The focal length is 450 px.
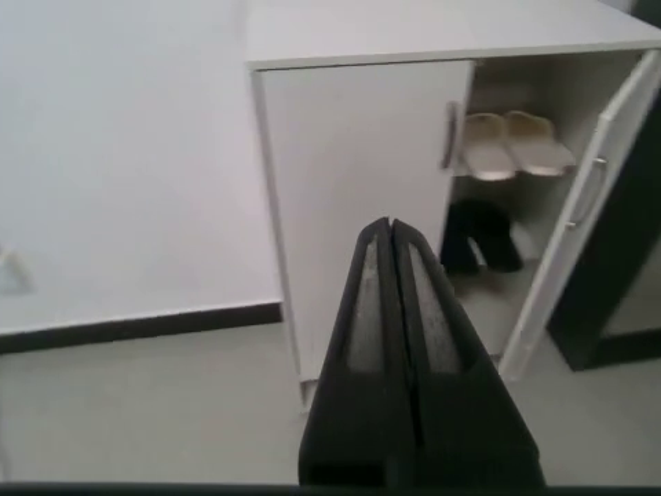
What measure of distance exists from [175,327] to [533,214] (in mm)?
967

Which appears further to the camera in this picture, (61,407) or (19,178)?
(61,407)

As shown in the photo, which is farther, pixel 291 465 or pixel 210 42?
pixel 291 465

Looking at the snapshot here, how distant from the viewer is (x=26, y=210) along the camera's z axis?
977 mm

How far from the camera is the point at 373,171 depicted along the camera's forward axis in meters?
0.644

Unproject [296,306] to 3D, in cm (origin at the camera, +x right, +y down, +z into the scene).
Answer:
(-5.9, 10.5, 80.8)

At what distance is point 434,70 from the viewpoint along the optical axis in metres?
0.559

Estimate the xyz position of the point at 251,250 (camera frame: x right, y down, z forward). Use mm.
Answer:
(-195, 6, 1130)

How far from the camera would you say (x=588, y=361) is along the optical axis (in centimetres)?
112.4

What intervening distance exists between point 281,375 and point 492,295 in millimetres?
595

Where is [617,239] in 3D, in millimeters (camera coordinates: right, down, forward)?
(615, -19, 929)

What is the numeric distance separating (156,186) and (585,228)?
0.860 metres

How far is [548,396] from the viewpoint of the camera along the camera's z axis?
1136mm

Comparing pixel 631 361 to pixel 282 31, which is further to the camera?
pixel 631 361

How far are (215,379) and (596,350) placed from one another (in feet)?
3.246

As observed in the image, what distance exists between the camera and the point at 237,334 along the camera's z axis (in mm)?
1281

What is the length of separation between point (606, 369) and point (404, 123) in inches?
39.81

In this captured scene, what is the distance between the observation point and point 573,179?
0.803 m

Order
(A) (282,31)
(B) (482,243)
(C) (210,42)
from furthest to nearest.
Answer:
(B) (482,243)
(C) (210,42)
(A) (282,31)

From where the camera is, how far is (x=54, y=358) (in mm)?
1242

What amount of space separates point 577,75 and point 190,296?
1015 mm

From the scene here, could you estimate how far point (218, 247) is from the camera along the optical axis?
1.111m

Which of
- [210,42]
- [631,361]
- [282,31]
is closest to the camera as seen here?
[282,31]
